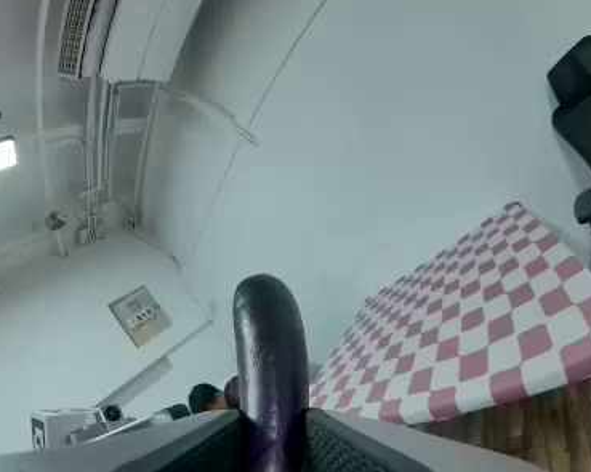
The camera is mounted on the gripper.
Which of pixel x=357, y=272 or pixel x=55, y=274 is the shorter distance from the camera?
pixel x=357, y=272

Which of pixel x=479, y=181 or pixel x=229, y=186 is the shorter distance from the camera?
pixel x=479, y=181

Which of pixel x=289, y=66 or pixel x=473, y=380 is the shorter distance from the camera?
pixel x=473, y=380

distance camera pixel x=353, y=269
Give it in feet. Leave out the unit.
4.9

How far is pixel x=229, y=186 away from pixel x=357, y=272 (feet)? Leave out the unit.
3.7

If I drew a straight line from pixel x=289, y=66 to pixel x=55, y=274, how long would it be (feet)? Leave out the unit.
8.9

